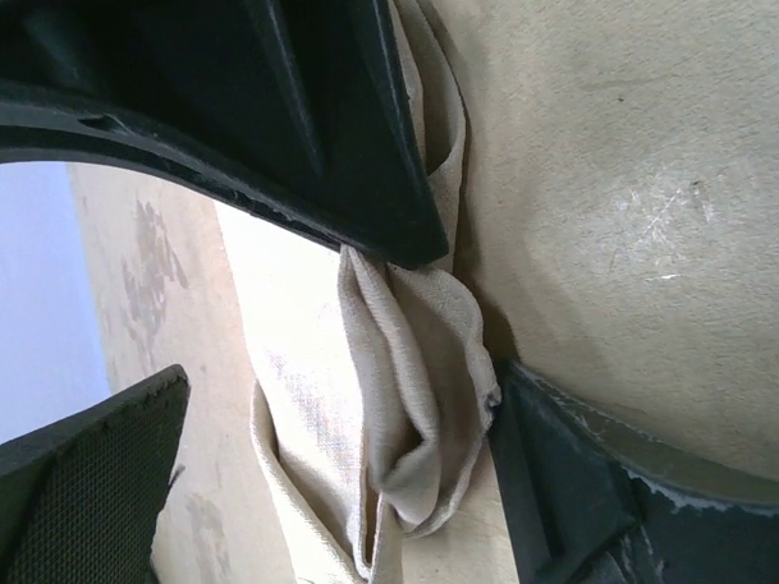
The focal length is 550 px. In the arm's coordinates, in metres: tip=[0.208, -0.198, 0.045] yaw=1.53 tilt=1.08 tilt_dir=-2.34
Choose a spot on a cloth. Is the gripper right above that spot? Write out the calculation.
Cloth: at (377, 392)
Where the gripper would land: (443, 350)
Gap right in the image ≈ 0.014 m, after correcting for the viewing angle (in raw pixels, the point is left of the landing spot)
Gap up in the image ≈ 0.000 m
Image right, in the arm's axes = (cos(yaw), sin(yaw)) = (cos(1.53), sin(1.53)) = (0.041, 0.999)
Image up, in the arm's axes = (-sin(yaw), cos(yaw)) = (-0.999, 0.041)
Move = gap right × image right + gap up × image up = 0.014 × (0.041, 0.999) + 0.000 × (-0.999, 0.041) = (0.001, 0.014) m
Target = tip + move = (0.208, -0.198) + (0.001, 0.014) = (0.209, -0.184) m
Distance to move = √(0.001² + 0.014²) = 0.014 m
Lined up (within 0.02 m)? 0.014 < 0.02, so yes
